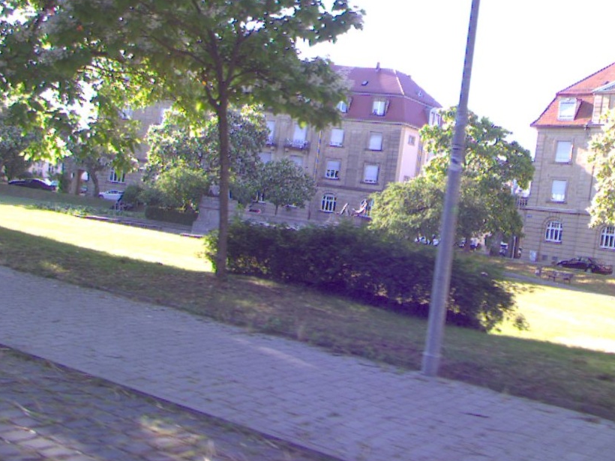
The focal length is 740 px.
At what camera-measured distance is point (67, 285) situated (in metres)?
10.8

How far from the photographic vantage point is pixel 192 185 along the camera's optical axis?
6707 centimetres

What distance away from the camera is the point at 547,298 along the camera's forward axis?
33.6m

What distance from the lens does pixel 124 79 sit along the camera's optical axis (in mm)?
20867

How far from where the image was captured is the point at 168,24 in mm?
10935

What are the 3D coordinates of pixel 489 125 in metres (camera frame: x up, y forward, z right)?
(8.41, 60.33, 15.18)

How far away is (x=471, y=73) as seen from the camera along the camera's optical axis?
7092 mm

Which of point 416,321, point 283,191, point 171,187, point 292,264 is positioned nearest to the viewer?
point 416,321

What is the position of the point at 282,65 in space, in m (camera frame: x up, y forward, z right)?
(2.59, 12.25, -0.37)

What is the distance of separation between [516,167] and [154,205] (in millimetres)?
32354

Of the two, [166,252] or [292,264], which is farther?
[166,252]

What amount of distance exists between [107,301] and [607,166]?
4154 centimetres

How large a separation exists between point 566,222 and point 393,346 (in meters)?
71.0

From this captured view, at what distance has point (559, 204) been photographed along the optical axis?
246ft

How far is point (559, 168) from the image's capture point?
75.3 m

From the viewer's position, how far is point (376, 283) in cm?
1094

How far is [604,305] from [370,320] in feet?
92.5

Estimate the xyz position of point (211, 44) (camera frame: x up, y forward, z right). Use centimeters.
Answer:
(273, 1160, -142)

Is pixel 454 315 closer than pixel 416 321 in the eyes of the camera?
No

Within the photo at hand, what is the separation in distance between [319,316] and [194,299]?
1740 millimetres

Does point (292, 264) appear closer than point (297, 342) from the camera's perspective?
No

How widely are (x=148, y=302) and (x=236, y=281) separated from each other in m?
1.70

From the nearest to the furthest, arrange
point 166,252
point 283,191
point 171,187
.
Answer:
point 166,252, point 171,187, point 283,191
